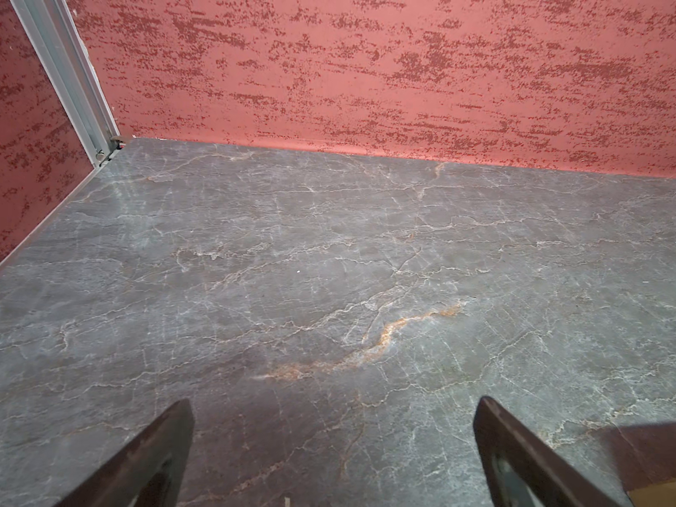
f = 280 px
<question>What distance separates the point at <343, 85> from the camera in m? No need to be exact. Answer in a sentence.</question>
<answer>It's roughly 0.38m from the lens.</answer>
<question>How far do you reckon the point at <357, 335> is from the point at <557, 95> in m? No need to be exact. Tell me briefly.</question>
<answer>Best guess: 0.44m.</answer>
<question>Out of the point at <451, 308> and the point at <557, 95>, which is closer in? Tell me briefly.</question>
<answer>The point at <451, 308>, it seems.</answer>
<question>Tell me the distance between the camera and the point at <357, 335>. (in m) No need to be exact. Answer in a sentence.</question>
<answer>It's about 0.22m away.</answer>
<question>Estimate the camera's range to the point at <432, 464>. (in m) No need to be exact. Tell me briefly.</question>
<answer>Estimated at 0.17m.</answer>
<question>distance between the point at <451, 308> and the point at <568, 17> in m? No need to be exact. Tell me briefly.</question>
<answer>0.37m</answer>
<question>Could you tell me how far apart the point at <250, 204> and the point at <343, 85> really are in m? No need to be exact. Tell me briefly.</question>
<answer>Somewhere around 0.20m.</answer>
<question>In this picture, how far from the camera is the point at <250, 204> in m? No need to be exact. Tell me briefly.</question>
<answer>Looks like 0.31m.</answer>
